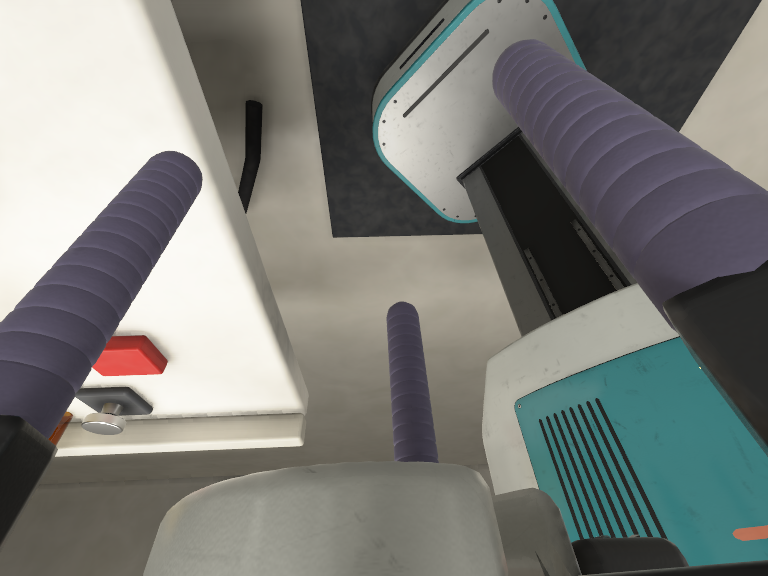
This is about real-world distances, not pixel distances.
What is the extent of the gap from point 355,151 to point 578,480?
1133mm

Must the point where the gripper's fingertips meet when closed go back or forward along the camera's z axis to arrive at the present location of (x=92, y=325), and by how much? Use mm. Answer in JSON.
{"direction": "back", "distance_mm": 66}

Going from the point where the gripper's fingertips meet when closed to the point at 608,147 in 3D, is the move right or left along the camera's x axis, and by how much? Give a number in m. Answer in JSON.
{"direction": "right", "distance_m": 0.044}

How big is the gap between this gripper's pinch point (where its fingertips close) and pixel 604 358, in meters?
0.293

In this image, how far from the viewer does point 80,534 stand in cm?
360.2

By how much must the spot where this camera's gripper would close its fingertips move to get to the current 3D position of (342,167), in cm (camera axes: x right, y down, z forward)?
(-14.2, -40.0, 108.9)

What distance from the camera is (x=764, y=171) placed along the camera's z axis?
1.328 m

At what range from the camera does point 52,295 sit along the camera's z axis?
0.068 m

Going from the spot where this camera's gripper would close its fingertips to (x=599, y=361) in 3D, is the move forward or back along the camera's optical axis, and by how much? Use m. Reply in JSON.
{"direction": "forward", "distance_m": 0.179}

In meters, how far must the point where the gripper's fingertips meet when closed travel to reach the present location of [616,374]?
0.290

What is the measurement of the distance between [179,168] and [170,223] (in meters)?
0.022

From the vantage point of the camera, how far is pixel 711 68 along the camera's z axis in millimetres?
1041

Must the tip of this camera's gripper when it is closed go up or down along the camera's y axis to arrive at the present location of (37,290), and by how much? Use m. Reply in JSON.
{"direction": "down", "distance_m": 0.035}

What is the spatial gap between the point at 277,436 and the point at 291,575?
780mm

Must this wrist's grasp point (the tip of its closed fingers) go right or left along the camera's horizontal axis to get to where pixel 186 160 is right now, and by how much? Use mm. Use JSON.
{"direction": "left", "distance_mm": 58}

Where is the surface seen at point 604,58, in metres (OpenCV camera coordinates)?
(0.654, -0.681, 1.010)

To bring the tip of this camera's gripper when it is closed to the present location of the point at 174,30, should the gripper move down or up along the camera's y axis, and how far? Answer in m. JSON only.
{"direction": "up", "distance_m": 0.186}

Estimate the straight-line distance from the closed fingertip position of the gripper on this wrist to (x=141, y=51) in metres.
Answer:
0.268

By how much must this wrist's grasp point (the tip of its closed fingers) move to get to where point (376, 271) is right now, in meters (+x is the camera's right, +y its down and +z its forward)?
(-0.028, -0.045, 1.501)

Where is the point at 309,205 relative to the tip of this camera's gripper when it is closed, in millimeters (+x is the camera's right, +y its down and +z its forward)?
(-289, -294, 1217)
